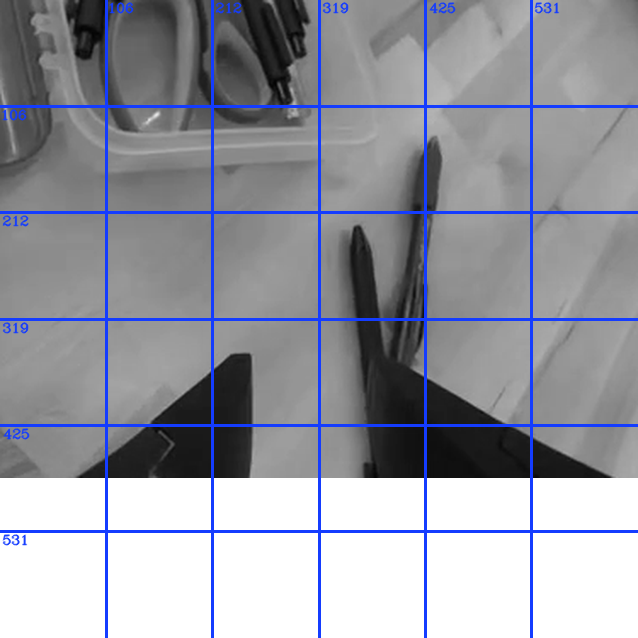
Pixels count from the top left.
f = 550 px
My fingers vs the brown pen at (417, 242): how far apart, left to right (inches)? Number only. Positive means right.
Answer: 2.5
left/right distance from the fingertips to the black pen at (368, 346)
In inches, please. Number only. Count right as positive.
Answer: 1.4
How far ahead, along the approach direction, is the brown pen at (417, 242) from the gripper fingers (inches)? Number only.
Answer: 6.3
